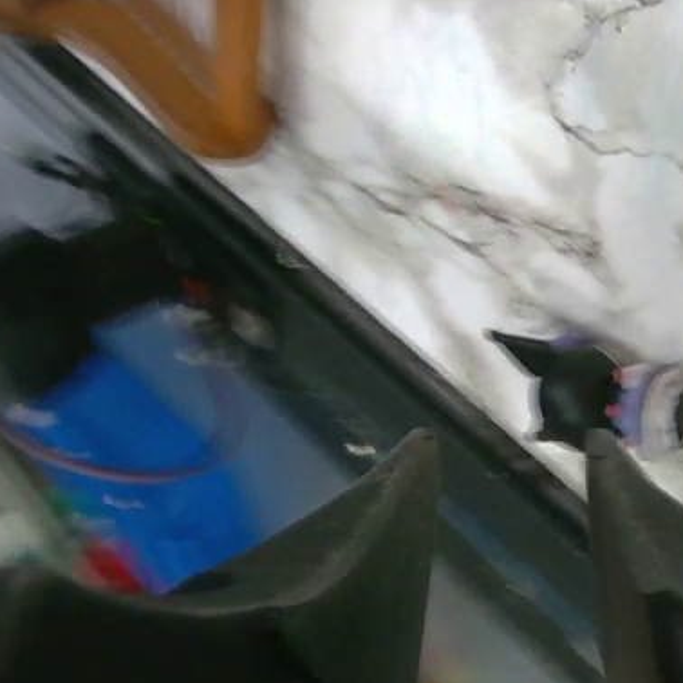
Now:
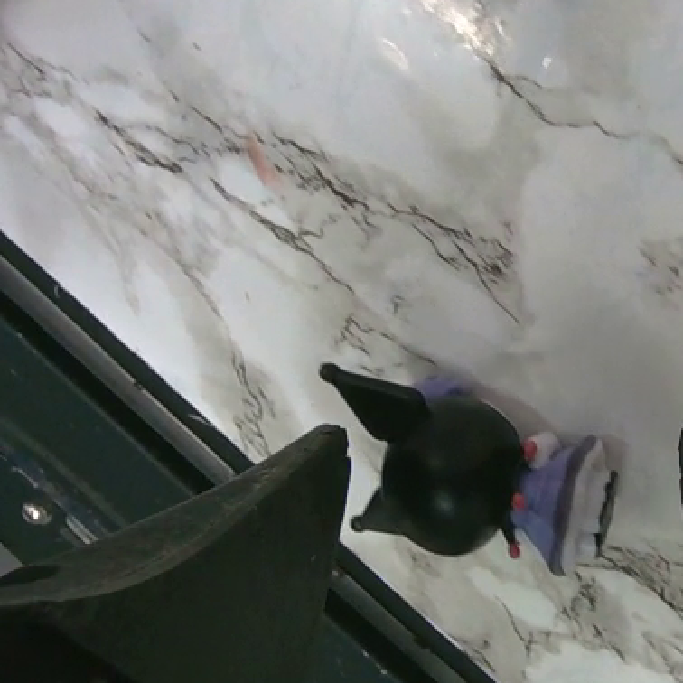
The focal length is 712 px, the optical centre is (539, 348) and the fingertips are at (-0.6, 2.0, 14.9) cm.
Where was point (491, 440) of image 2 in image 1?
[597, 373]
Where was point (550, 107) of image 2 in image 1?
[599, 143]
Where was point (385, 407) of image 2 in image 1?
[530, 356]
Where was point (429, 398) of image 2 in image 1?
[555, 348]
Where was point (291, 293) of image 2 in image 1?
[477, 285]
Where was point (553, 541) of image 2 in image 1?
[638, 440]
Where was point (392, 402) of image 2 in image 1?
[534, 352]
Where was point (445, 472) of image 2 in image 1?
[571, 396]
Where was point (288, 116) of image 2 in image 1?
[456, 171]
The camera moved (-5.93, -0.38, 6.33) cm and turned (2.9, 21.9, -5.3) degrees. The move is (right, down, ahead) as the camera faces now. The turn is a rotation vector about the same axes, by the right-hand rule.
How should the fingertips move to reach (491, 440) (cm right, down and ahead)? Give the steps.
Match in image 1: (597, 373)
Lens distortion: small
Corrected for the turn = (597, 373) rotated by (-2.9, -21.9, 5.3) degrees = (314, 404)
Parallax in x = 314 - 491 = -177 px
Pixels from centre = 314 - 539 = -225 px
Depth = (focal length * move right - pixels from centre * move ahead) / parallax = (712 * (-5.93) - (-225) * 6.33) / (-177) = (-4222.16 - (-1424.25)) / (-177) = -2797.91 / (-177) = 15.8 cm
Right of the camera = (x - centre x) * depth / focal length = (491 - 539) * 15.8 / 712 = -1.1 cm
Down from the camera = (y - centre y) * depth / focal length = (440 - 348) * 15.8 / 712 = 2.0 cm
From the fingertips = (right, down, depth) - fingertips = (-1.1, 2.0, 15.8) - (-0.6, 2.0, 14.9) = (-0.5, 0.0, 0.9) cm
Between the fingers? maybe
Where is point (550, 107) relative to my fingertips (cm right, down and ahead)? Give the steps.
Match in image 1: (599, 143)
Lens distortion: small
Corrected for the turn = (599, 143) rotated by (-2.9, -21.9, 5.3) degrees = (340, 169)
Parallax in x = 340 - 550 = -210 px
Pixels from centre = 340 - 539 = -199 px
Depth = (focal length * move right - pixels from centre * move ahead) / parallax = (712 * (-5.93) - (-199) * 6.33) / (-210) = (-4222.16 - (-1259.67)) / (-210) = -2962.49 / (-210) = 14.1 cm
Right of the camera = (x - centre x) * depth / focal length = (550 - 539) * 14.1 / 712 = 0.2 cm
Down from the camera = (y - centre y) * depth / focal length = (107 - 348) * 14.1 / 712 = -4.8 cm
From the fingertips = (right, down, depth) - fingertips = (0.2, -4.8, 14.1) - (-0.6, 2.0, 14.9) = (0.8, -6.8, -0.8) cm
Between the fingers? no
